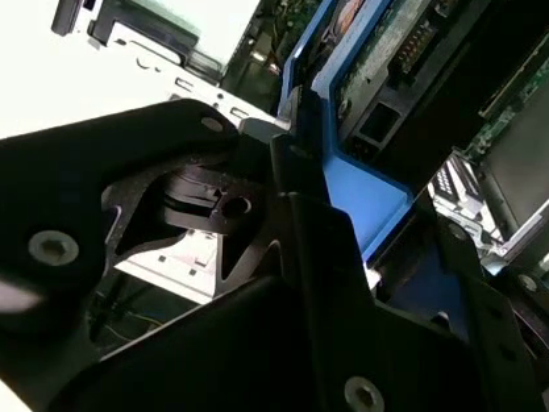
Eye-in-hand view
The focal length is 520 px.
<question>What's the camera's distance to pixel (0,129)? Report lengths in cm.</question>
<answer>55.8 cm</answer>
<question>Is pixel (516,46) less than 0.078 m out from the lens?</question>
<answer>No</answer>
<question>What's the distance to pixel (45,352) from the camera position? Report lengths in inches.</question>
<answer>2.8 in</answer>
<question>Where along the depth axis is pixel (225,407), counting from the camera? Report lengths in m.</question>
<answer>0.065 m</answer>
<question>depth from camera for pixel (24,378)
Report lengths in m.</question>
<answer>0.066 m</answer>
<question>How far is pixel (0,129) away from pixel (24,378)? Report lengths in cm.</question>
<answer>56.3 cm</answer>
